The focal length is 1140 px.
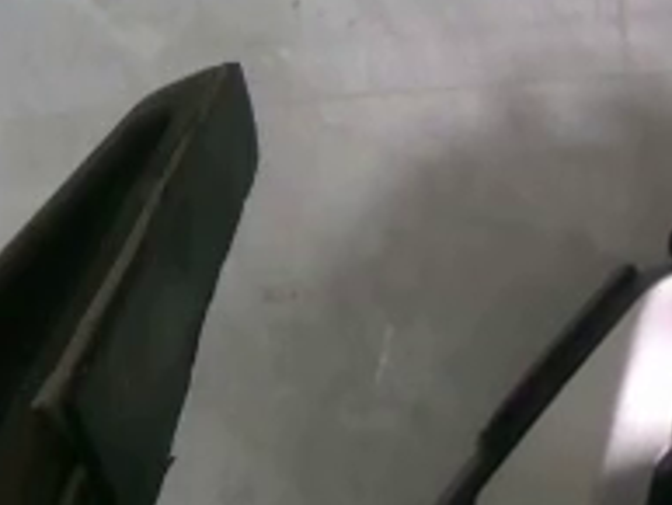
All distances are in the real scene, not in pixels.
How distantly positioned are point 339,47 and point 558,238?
204mm

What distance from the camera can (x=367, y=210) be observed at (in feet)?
2.643

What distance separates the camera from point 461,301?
80.4 centimetres

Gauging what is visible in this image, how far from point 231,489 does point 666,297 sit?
365 mm

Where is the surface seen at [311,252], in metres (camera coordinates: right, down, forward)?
(-0.013, -0.001, 0.806)

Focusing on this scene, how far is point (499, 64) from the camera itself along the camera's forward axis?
2.641 ft

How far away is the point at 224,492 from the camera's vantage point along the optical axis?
31.76 inches

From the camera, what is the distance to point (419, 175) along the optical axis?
2.643ft

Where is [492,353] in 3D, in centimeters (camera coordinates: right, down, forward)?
(11.0, 7.0, 80.2)

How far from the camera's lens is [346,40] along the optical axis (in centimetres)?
80.9

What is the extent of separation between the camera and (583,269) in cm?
80.2

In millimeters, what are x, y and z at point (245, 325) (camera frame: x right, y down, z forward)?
(-56, 47, 808)

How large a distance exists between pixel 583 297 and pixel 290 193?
216 mm

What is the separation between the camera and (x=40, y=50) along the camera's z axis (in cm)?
80.8

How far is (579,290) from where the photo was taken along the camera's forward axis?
2.628 feet
